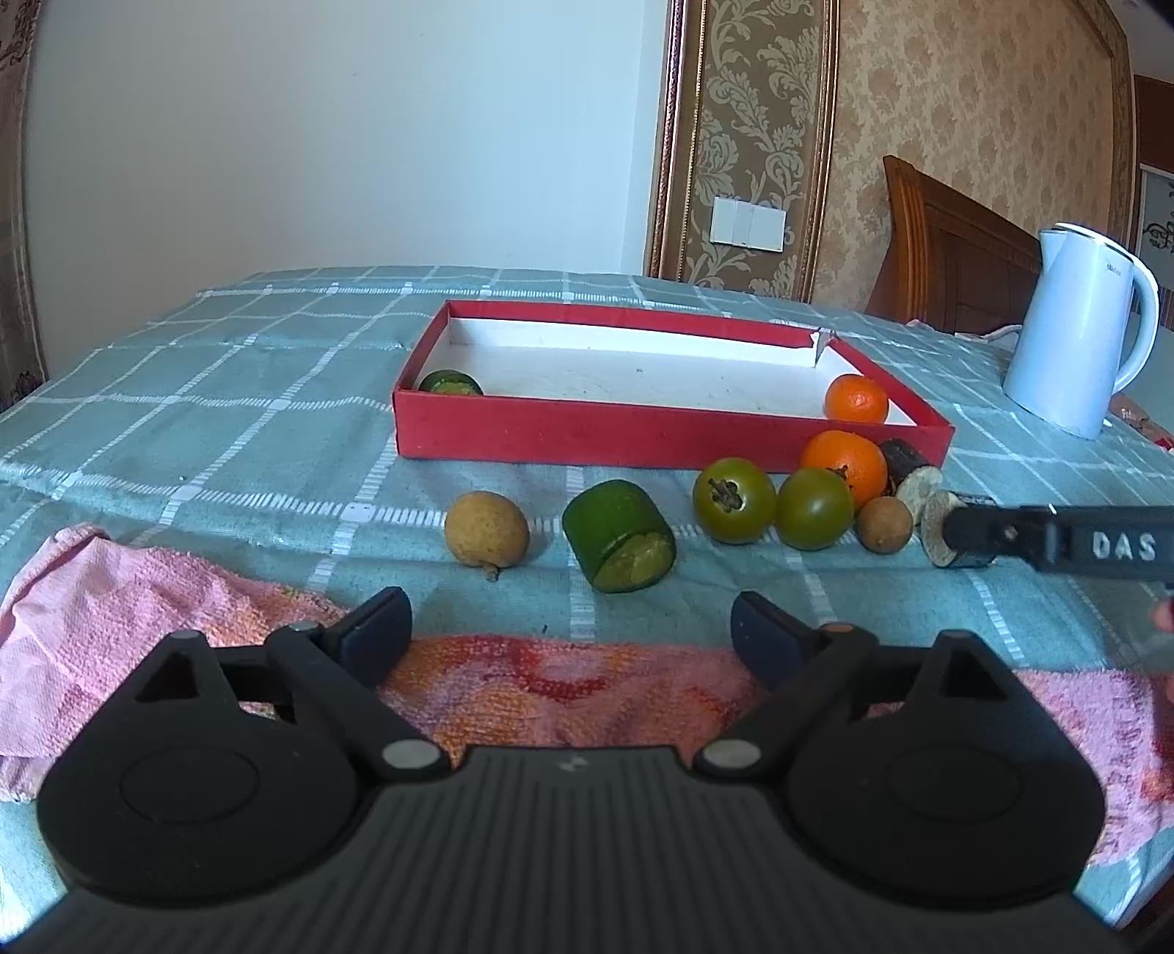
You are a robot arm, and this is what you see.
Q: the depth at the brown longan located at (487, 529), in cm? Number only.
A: 17.8
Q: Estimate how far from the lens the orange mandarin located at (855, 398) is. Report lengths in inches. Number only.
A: 12.2
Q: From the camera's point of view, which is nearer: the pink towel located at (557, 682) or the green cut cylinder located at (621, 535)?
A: pink towel
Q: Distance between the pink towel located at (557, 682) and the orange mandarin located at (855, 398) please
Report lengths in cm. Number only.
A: 27.4
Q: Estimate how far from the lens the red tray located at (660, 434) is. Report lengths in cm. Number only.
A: 24.9
